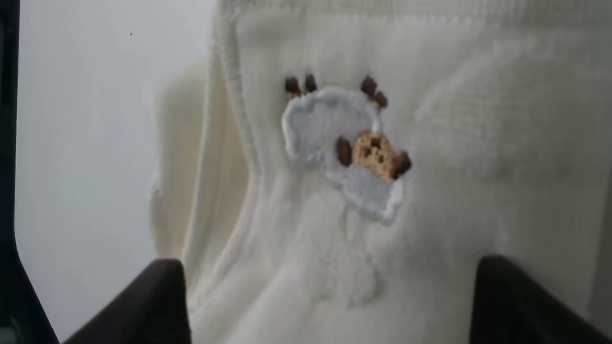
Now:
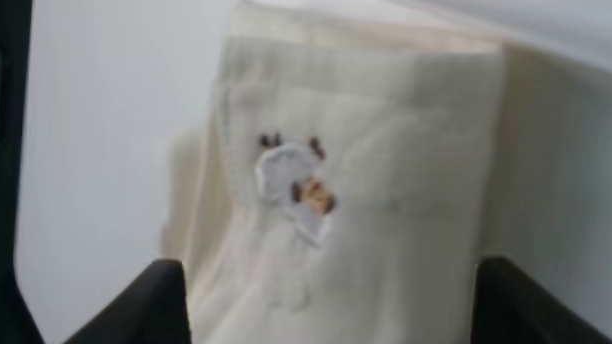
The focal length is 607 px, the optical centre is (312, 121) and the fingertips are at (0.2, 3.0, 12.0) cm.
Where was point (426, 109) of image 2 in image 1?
[549, 33]
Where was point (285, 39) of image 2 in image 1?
out of view
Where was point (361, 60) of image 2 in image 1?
out of view
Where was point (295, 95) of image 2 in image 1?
[333, 23]
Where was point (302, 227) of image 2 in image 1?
[356, 196]
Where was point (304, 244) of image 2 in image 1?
[361, 218]
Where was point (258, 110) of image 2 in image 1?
[279, 46]
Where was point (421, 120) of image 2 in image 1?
[542, 48]
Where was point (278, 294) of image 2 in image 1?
[326, 283]
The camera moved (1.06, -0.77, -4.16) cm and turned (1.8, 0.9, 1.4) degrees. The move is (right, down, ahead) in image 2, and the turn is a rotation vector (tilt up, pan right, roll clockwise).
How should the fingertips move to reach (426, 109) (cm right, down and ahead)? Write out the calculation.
Match in image 1: (549, 33)
Lens distortion: small
With the camera's turn undone = (549, 33) rotated by (-1.8, -0.9, -1.4) degrees = (535, 47)
Parallax in x = 535 - 426 = 109 px
Pixels from centre = 535 - 312 = 223 px
Depth = (focal length * move right - pixels from centre * move ahead) / parallax = (607 * 1.06 - 223 * (-4.16)) / 109 = (643.42 - (-927.68)) / 109 = 1571.1 / 109 = 14.4 cm
Right of the camera = (x - centre x) * depth / focal length = (426 - 312) * 14.4 / 607 = 2.7 cm
Down from the camera = (y - centre y) * depth / focal length = (109 - 121) * 14.4 / 607 = -0.3 cm
From the fingertips = (right, down, depth) - fingertips = (2.7, -0.3, 14.4) - (0.2, 3.0, 12.0) = (2.5, -3.3, 2.4) cm
If I closed now, would that point be between the fingertips? no
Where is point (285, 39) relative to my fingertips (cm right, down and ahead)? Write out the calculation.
Match in image 1: out of view, so can't triangulate
Estimated depth: about 19.0 cm
Right of the camera = (x - centre x) * depth / focal length = (285 - 312) * 19.0 / 607 = -0.8 cm
Down from the camera = (y - centre y) * depth / focal length = (39 - 121) * 19.0 / 607 = -2.6 cm
From the fingertips = (right, down, depth) - fingertips = (-0.8, -2.6, 19.0) - (0.2, 3.0, 12.0) = (-1.0, -5.6, 7.0) cm
If I closed now, would that point be between the fingertips? no
